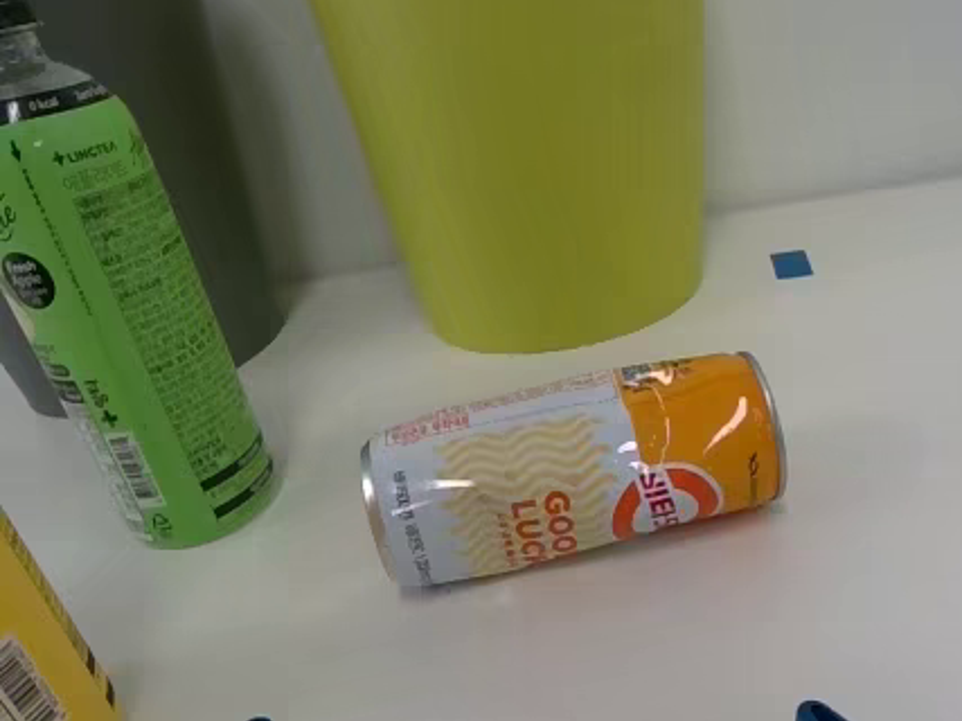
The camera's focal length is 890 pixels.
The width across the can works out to 5.6cm.
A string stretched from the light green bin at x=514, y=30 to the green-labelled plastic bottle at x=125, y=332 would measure 19.2cm.
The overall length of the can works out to 13.1cm.
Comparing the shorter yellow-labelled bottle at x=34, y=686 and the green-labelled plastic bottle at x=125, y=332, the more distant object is the green-labelled plastic bottle.
